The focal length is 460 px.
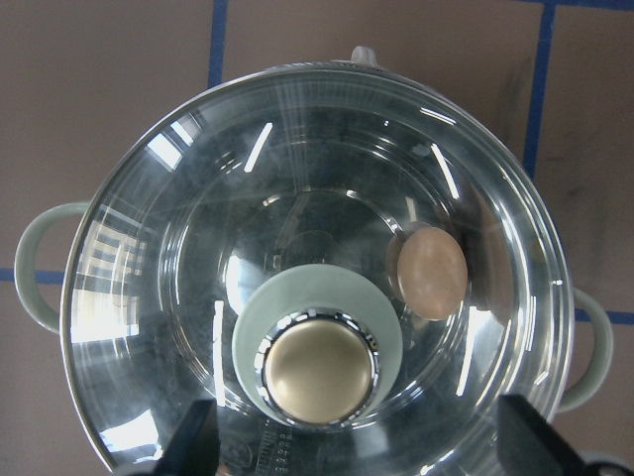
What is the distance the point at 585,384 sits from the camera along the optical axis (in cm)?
24.1

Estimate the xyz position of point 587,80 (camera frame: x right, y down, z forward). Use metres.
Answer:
(0.197, -0.114, 0.339)

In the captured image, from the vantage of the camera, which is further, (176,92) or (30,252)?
(176,92)

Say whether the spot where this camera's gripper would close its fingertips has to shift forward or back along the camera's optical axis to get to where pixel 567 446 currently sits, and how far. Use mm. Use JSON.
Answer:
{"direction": "back", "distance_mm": 48}

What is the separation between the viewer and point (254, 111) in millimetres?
218

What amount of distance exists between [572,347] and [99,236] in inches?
9.07

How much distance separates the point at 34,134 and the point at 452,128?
0.301 metres

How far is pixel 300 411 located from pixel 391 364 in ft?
0.135

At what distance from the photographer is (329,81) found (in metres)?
0.210

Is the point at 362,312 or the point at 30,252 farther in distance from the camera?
the point at 30,252

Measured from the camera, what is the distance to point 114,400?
0.222 meters

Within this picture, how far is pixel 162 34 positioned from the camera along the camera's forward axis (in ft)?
1.088

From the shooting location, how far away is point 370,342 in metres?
0.156

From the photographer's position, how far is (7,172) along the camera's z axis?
33.9 cm

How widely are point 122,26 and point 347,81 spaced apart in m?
0.214

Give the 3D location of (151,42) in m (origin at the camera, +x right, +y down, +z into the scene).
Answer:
(-0.125, -0.140, 0.332)

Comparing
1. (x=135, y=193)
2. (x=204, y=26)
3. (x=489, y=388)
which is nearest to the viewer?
(x=135, y=193)

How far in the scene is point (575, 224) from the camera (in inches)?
13.70

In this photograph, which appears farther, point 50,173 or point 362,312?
point 50,173

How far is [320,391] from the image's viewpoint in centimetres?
15.4

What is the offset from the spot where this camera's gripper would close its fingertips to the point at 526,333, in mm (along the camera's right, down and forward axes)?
(91, -11, 69)

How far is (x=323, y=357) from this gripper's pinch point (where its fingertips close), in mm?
23

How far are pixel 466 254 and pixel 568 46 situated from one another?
19.2cm

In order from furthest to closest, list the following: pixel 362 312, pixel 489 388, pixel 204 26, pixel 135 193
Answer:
pixel 204 26 → pixel 489 388 → pixel 135 193 → pixel 362 312

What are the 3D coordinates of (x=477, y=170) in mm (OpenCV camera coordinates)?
(75, -32, 223)

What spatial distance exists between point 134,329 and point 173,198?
2.79 inches

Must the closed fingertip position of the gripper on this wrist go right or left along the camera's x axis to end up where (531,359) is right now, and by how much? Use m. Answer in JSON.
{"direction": "right", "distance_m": 0.092}
